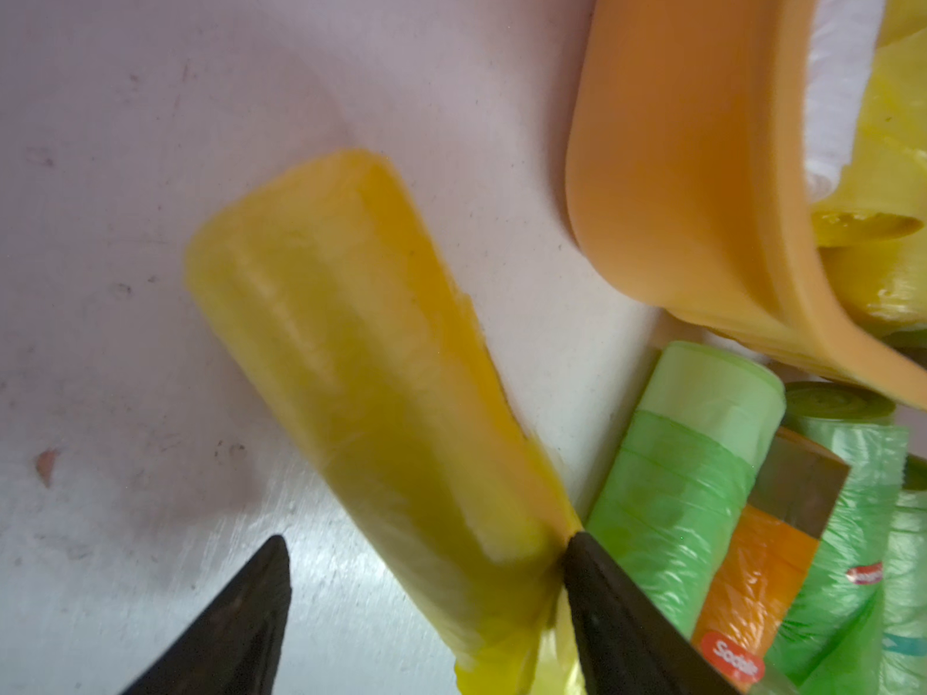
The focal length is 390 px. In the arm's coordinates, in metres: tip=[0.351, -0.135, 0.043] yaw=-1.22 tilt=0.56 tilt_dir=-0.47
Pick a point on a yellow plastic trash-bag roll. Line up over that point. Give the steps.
Yellow plastic trash-bag roll: pixel (403, 458)
Spot straight below the gripper: (382, 501)
Gap right in the image ≈ -0.007 m (as if seen from straight overhead; perspective puts the point's pixel right of the landing spot)
Gap up in the image ≈ 0.027 m
Image right, in the arm's axes = (cos(yaw), sin(yaw)) = (cos(-1.22), sin(-1.22)) = (0.344, -0.939)
Image up, in the arm's axes = (-sin(yaw), cos(yaw)) = (0.939, 0.344)
Move = gap right × image right + gap up × image up = -0.007 × (0.344, -0.939) + 0.027 × (0.939, 0.344) = (0.023, 0.016) m
New position = tip + move = (0.351, -0.135) + (0.023, 0.016) = (0.374, -0.119) m
Length of the move = √(0.023² + 0.016²) = 0.028 m
Already lined up (within 0.02 m)? 0.028 ≥ 0.02, so no
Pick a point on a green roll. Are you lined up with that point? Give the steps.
Green roll: pixel (708, 414)
Spot straight below the gripper: (382, 501)
Gap right in the image ≈ 0.106 m
Gap up in the image ≈ 0.021 m
Image right, in the arm's axes = (cos(yaw), sin(yaw)) = (cos(-1.22), sin(-1.22)) = (0.344, -0.939)
Image up, in the arm's axes = (-sin(yaw), cos(yaw)) = (0.939, 0.344)
Move = gap right × image right + gap up × image up = 0.106 × (0.344, -0.939) + 0.021 × (0.939, 0.344) = (0.056, -0.092) m
New position = tip + move = (0.351, -0.135) + (0.056, -0.092) = (0.407, -0.227) m
Length of the move = √(0.056² + (-0.092)²) = 0.108 m
Lined up (within 0.02 m)? 0.108 ≥ 0.02, so no
